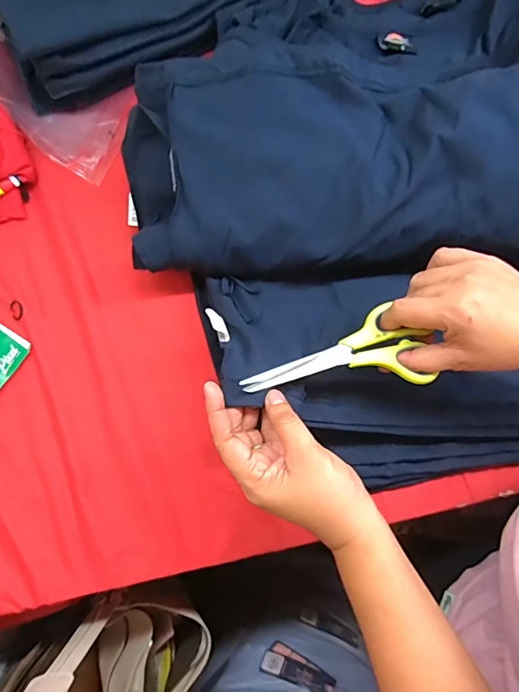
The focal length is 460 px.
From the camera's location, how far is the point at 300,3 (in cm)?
49.7

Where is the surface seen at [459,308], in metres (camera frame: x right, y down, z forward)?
(0.153, -0.028, 0.363)

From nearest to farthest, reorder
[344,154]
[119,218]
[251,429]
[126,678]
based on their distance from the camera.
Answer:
[251,429], [344,154], [119,218], [126,678]

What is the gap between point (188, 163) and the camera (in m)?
0.425

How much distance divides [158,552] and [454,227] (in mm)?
433

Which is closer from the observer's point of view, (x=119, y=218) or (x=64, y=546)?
(x=64, y=546)

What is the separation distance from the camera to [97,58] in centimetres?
47.7

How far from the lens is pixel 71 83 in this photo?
48.2 centimetres

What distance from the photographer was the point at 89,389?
0.474 meters

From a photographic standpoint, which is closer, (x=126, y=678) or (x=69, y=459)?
(x=69, y=459)

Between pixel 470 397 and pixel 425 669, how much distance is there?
0.271 meters

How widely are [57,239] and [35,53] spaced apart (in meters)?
0.175

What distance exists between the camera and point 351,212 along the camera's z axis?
0.439 metres

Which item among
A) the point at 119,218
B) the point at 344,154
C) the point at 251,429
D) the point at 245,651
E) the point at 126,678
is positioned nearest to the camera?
the point at 251,429

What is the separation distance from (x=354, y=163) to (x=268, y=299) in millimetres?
149

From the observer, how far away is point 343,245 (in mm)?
449

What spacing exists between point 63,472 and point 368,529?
1.015 feet

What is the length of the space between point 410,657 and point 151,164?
463mm

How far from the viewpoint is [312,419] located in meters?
0.431

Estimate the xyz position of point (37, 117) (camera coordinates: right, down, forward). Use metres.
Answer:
(-0.250, -0.255, 0.513)

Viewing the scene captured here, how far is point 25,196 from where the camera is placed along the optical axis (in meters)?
0.508

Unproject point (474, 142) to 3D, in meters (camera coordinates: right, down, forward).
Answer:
(0.187, -0.177, 0.421)

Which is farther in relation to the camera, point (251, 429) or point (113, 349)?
point (113, 349)
